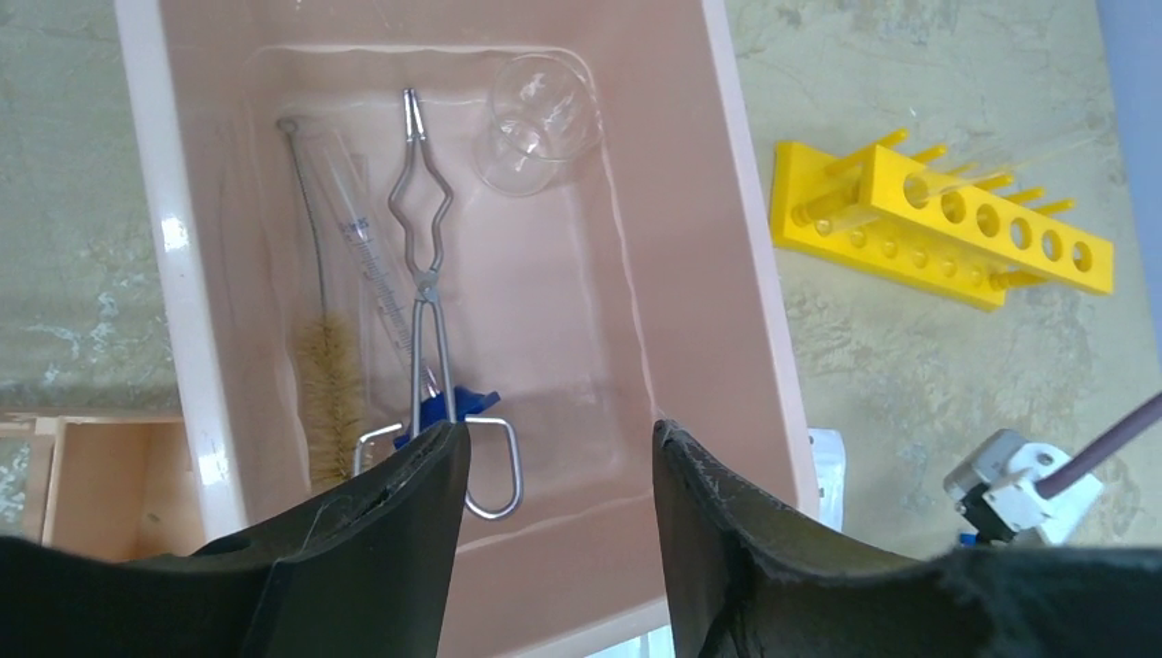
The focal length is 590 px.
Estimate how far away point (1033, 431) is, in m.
0.506
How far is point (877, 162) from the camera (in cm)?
34.1
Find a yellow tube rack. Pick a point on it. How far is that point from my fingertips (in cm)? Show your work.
Where the fingertips would meet: at (558, 434), depth ≈ 14.8 cm
Yellow tube rack: at (873, 213), depth ≈ 35.0 cm
Forward = object depth - fingertip depth = 35.0 - 14.8 = 20.2 cm
Right of the fingertips ≈ 17.7 cm
Down from the fingertips ≈ -9.7 cm
Total distance = √(forward² + right² + down²) = √(20.2² + 17.7² + (-9.7)²) = 28.6 cm
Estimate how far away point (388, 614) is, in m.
0.088
